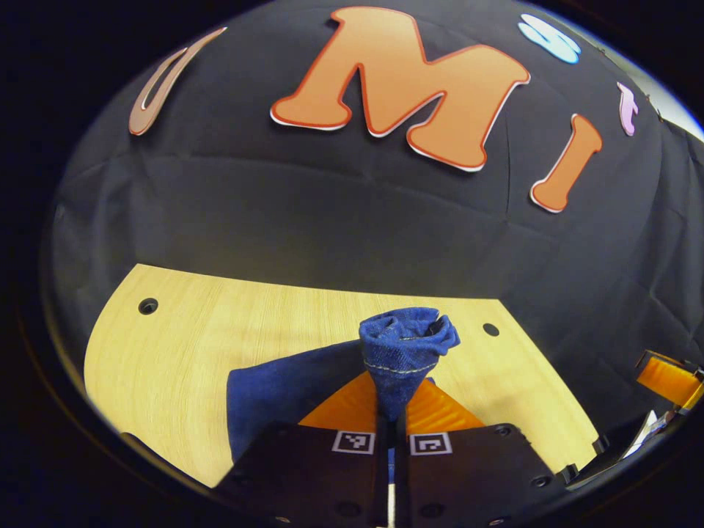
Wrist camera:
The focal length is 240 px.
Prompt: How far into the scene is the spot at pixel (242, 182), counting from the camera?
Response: 14.7 in

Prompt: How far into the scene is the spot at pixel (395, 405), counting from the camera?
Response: 3.3 in

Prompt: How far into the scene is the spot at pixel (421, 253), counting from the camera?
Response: 19.6 in

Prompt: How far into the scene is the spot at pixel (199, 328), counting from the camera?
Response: 16.7 in

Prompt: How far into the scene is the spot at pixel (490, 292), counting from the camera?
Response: 23.3 in

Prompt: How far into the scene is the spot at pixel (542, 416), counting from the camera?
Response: 10.9 in

